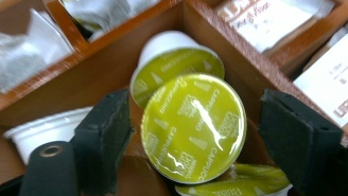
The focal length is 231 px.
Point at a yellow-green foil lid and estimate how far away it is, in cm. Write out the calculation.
Position in the image: (193, 126)
Edge pixels: (193, 73), (193, 183)
Apparent size = 183 - 73 = 110 px
True size ≈ 4.9 cm
Depth = focal length · true size / apparent size = 231 · 4.9 / 110 = 10.3 cm
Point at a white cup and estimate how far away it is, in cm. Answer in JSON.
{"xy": [46, 131], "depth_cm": 10.2}
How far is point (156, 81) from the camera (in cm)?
12.3
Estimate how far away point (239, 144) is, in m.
0.095
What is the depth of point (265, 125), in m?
0.085
